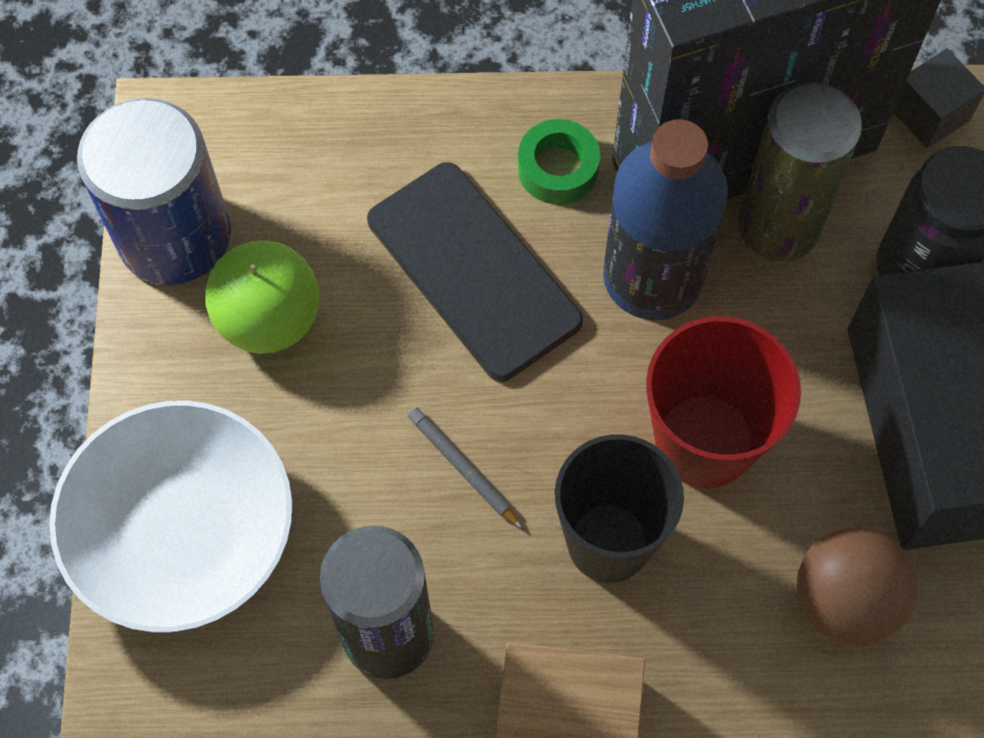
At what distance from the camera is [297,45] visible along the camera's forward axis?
217.2 centimetres

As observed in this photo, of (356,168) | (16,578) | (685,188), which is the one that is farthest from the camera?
(16,578)

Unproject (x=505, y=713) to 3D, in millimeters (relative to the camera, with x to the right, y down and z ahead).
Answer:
(8, 186, 868)

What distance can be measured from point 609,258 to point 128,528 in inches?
13.07

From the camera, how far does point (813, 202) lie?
0.952m

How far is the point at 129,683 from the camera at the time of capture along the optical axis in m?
0.926

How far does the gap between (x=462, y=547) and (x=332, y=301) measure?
0.596 feet

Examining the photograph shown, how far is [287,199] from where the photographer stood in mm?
1047

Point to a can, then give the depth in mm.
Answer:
(156, 190), 925 mm

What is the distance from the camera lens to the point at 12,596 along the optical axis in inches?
74.07

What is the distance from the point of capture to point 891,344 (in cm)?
92.2

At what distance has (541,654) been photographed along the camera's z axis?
34.63 inches

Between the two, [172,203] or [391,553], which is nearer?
[391,553]

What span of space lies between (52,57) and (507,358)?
138.1 cm

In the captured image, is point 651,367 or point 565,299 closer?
point 651,367

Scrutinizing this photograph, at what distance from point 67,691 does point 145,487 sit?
12.7 cm

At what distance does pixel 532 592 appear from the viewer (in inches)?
37.24

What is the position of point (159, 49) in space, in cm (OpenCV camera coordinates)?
(-44.9, -43.1, 217.1)
